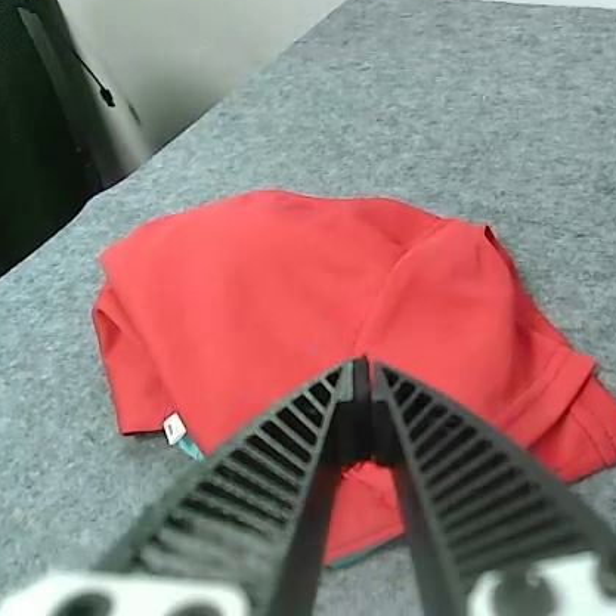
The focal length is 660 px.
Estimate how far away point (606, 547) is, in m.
0.079
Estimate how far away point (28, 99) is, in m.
0.523
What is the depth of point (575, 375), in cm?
27.1
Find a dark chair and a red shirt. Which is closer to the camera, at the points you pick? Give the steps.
Dark chair: at (0, 129), depth: about 53.3 cm
Red shirt: at (310, 293), depth: about 28.1 cm
Depths: 28.1 < 53.3
Closer to the camera: red shirt
